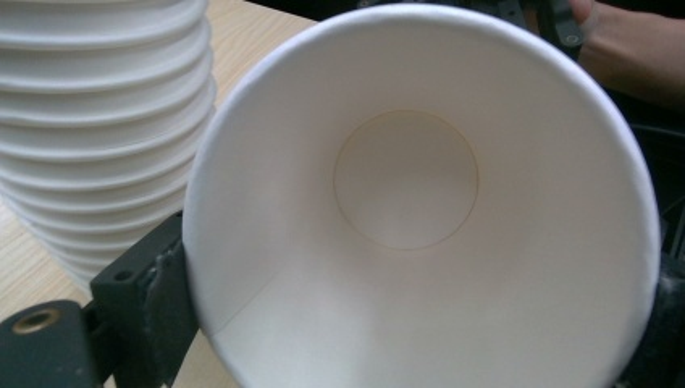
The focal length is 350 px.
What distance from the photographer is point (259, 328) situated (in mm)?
83

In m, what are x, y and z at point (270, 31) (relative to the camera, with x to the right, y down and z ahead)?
(-0.095, -0.218, 0.469)

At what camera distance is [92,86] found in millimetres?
100

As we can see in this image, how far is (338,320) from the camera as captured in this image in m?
0.093

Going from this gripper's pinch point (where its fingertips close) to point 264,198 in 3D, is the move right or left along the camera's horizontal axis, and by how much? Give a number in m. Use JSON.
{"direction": "left", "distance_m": 0.030}

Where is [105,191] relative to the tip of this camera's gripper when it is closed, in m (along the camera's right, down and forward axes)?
(-0.095, -0.007, 0.011)

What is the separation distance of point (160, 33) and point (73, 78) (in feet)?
0.090

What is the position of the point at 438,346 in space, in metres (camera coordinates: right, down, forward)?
(0.025, 0.039, 0.088)

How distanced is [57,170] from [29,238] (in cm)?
13.5

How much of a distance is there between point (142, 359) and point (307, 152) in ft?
0.193

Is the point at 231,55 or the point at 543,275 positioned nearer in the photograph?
the point at 543,275

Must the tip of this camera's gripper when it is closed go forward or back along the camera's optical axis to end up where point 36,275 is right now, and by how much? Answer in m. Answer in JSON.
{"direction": "forward", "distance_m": 0.081}

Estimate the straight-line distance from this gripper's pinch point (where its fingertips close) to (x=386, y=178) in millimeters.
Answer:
12

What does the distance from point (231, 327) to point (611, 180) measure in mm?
84

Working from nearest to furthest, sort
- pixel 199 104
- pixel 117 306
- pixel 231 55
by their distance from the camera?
1. pixel 117 306
2. pixel 199 104
3. pixel 231 55

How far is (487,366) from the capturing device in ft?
0.261

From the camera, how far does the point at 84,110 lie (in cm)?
10.5

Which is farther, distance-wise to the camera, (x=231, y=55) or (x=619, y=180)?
(x=231, y=55)

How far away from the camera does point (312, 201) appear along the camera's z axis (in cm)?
10.4

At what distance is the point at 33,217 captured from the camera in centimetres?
13.2

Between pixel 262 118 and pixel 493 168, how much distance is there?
0.065m

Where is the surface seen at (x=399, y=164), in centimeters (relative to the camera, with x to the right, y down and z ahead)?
(1.9, -0.9, 11.2)

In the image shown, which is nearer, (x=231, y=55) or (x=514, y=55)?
(x=514, y=55)

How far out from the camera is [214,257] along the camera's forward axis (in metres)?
0.077

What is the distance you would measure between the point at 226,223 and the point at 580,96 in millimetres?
74

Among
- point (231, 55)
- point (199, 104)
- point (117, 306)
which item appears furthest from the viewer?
point (231, 55)

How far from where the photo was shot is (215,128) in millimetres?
67
